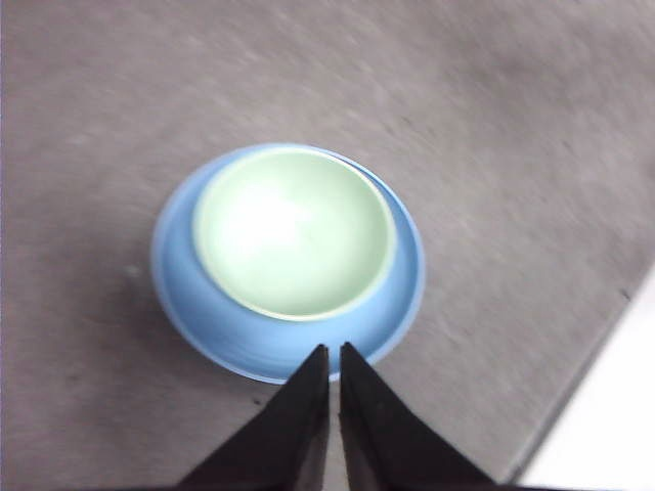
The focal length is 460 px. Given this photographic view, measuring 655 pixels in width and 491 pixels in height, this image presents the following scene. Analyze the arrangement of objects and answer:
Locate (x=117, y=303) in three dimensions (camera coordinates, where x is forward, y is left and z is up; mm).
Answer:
(343, 160, -42)

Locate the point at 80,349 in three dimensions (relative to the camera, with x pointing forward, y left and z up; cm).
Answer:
(32.4, 17.7, -7.2)

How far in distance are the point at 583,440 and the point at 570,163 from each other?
26.2cm

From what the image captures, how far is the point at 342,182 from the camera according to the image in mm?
355

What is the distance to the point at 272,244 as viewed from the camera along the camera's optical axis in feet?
1.204

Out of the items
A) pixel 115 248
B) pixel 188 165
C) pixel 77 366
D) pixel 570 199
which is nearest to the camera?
pixel 77 366

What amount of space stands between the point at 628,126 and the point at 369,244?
1.144 feet

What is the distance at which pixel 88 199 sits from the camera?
0.379 meters

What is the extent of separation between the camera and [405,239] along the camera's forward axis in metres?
0.371

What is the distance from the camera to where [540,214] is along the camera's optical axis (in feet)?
1.410

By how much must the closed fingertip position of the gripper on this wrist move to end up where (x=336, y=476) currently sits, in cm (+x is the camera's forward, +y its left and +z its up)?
(18.5, 0.0, -12.2)

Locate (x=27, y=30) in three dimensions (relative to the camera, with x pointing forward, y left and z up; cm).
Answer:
(46.0, 30.5, 21.5)

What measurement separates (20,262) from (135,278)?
84mm

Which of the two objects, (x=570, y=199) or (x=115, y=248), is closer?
(x=115, y=248)

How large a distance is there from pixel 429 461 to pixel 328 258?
0.296m

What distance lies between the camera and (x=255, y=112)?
44.6 centimetres

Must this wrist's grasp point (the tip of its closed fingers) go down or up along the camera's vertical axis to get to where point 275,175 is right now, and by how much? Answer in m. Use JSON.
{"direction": "up", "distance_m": 0.084}

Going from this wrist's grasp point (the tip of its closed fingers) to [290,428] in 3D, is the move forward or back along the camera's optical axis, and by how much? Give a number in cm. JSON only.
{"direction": "back", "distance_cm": 4.2}

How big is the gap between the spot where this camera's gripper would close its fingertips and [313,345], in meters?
0.207

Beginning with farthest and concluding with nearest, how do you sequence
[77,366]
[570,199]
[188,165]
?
1. [570,199]
2. [188,165]
3. [77,366]

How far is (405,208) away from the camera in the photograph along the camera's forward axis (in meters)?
0.414

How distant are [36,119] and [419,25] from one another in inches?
16.00

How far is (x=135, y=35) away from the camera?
1.553 feet

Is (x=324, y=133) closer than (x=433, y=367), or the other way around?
(x=433, y=367)

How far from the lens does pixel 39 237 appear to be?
14.12 inches

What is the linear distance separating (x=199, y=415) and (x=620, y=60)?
595mm

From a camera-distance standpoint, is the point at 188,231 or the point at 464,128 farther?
the point at 464,128
